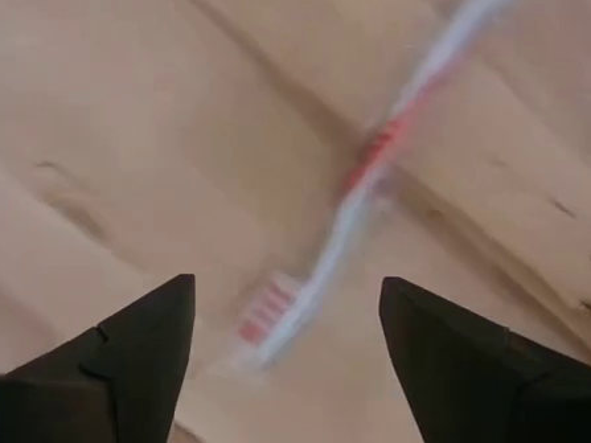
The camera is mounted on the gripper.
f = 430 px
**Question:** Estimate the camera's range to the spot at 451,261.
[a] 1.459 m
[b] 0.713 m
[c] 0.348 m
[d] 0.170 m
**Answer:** d

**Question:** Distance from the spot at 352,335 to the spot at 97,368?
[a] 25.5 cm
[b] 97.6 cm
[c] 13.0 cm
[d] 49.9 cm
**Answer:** c

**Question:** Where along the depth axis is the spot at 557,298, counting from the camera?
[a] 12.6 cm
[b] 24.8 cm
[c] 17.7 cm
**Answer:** c

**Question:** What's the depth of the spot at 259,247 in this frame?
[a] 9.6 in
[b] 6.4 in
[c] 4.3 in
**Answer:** b

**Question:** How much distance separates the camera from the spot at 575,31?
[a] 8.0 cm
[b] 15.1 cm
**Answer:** b

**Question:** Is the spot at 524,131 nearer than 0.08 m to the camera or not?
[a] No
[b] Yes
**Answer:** a

